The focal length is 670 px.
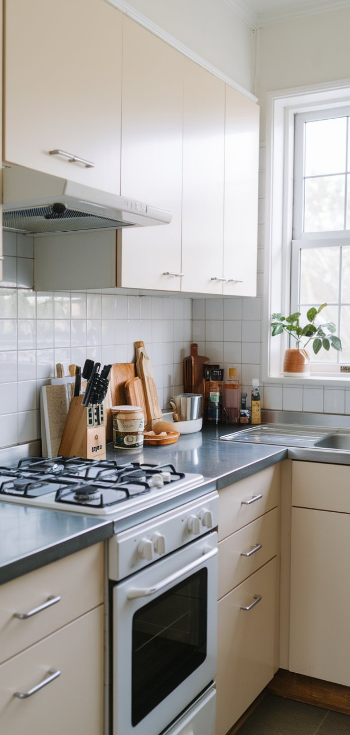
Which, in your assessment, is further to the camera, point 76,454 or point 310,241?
point 310,241

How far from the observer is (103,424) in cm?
217

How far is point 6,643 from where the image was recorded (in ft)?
3.87

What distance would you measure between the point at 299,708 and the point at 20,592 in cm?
162

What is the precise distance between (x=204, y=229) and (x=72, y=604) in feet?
5.16

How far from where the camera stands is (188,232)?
2420 millimetres

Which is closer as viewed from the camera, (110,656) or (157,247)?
(110,656)

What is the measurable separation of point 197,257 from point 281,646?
1.48m

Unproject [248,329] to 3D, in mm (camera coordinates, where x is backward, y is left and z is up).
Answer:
(-3168, -346, 180)

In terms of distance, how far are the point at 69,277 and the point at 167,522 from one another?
2.75 ft

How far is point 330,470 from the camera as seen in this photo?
93.3 inches

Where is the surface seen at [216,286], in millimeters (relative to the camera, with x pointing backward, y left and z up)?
(-2645, -164, 318)

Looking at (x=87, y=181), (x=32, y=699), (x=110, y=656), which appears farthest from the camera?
(x=87, y=181)

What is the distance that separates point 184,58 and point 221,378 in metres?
1.37

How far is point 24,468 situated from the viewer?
193cm

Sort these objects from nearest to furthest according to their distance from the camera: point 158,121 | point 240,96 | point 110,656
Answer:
point 110,656
point 158,121
point 240,96

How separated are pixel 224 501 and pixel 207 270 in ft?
3.07

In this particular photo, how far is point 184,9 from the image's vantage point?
2.65m

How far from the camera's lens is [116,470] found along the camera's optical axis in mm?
1903

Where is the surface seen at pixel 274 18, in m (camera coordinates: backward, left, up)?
(-3.06, -0.45, 1.59)

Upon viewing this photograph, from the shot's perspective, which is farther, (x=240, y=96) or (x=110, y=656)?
(x=240, y=96)

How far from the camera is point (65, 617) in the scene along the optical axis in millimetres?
1347

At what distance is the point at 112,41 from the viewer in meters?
1.93
